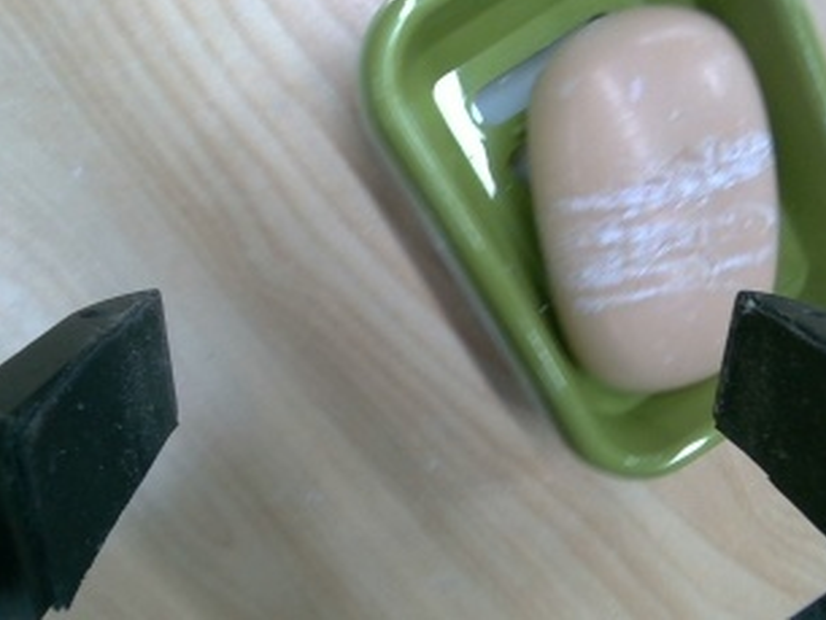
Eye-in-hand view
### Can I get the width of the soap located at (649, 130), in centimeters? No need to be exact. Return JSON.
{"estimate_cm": 6}

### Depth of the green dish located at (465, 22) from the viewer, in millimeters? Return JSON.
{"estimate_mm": 135}

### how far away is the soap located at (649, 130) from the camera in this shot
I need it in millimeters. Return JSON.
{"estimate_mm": 127}

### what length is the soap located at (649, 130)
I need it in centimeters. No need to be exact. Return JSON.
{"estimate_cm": 9}

